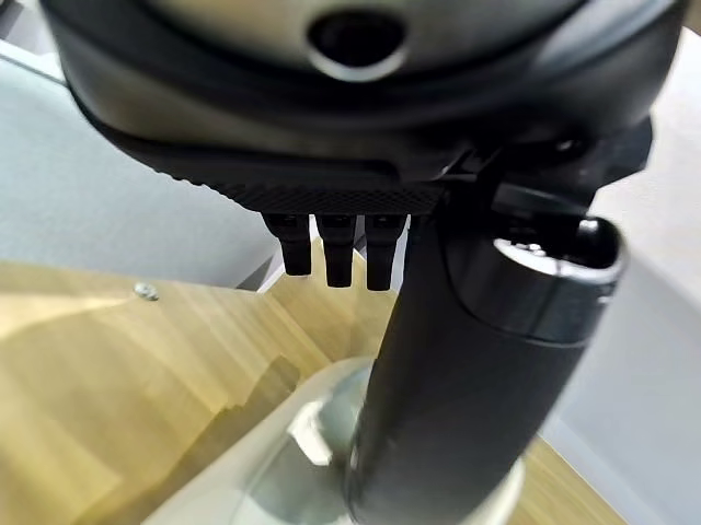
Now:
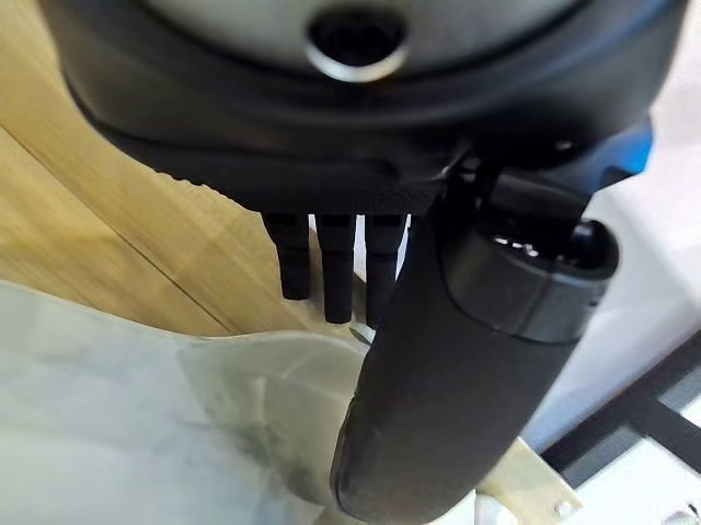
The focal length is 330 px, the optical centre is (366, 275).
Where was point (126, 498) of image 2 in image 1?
out of view
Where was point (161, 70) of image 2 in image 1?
on the gripper
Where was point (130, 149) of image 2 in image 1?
on the gripper
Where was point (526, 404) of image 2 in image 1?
on the gripper
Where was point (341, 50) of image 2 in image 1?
on the gripper
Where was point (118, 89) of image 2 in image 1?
on the gripper
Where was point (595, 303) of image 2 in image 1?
on the gripper
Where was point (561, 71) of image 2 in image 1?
on the gripper
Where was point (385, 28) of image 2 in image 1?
on the gripper
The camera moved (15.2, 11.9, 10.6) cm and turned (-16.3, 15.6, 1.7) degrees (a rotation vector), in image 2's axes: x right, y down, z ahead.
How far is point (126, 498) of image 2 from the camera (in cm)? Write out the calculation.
In image 1: out of view, so can't triangulate
Depth ≈ 14.9 cm
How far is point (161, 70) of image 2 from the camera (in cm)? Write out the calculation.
In image 1: it moves with the camera, so can't triangulate
Depth ≈ 4.2 cm
